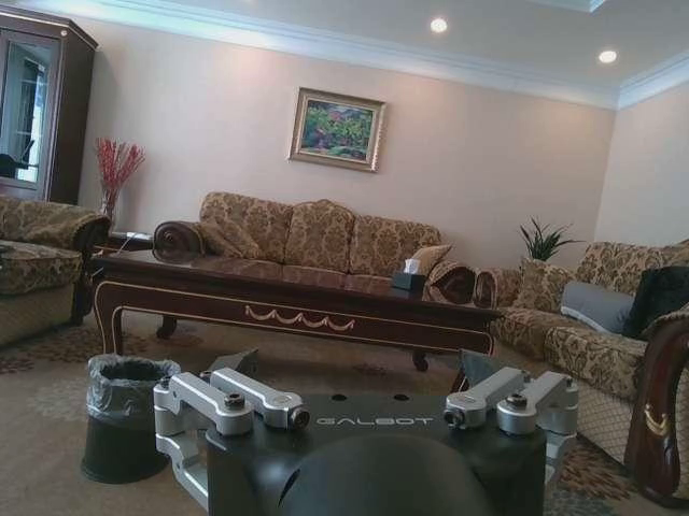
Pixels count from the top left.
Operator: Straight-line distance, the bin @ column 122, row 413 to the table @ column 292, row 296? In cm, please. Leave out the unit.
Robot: 79.5
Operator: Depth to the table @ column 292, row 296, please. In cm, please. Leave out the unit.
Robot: 173.2
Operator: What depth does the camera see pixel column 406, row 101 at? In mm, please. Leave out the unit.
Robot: 3828
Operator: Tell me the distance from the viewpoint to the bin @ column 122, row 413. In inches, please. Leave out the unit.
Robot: 42.0
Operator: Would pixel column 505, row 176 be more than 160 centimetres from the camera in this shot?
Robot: yes
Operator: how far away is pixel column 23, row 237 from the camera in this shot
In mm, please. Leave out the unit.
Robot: 2192
